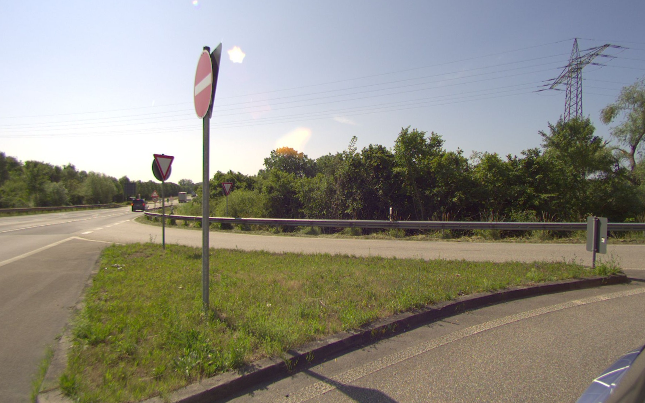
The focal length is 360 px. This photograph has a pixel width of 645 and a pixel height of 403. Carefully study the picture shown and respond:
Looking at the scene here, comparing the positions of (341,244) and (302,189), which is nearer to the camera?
(341,244)

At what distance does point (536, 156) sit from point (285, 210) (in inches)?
723

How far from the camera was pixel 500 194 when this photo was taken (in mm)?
21781

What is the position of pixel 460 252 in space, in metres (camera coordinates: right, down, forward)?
(4.27, 1.53, 11.18)

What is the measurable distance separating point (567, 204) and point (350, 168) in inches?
686

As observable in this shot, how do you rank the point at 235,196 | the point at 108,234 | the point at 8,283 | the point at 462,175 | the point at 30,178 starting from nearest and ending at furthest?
the point at 8,283, the point at 108,234, the point at 462,175, the point at 235,196, the point at 30,178

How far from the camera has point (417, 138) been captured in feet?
69.9

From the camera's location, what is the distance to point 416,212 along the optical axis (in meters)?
25.2

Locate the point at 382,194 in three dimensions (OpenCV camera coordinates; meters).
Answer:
(3.76, -0.40, 22.84)

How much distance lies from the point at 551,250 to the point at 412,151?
1066 cm

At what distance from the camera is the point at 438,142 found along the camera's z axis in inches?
834

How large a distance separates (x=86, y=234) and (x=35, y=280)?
1096 centimetres

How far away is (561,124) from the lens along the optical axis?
26.7 metres

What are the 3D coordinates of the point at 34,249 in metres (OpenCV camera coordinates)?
(-9.15, 1.45, 11.27)

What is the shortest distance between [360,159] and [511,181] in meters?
10.1

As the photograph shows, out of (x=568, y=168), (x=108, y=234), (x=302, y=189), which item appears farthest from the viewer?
(x=568, y=168)

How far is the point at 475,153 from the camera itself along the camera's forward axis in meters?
25.4

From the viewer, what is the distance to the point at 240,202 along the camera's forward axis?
3648 cm

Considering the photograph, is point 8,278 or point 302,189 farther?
point 302,189

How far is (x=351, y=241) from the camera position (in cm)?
1430

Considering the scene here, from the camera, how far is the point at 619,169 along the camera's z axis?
2548 centimetres

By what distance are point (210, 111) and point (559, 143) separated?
1146 inches

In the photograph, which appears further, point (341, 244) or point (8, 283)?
point (341, 244)
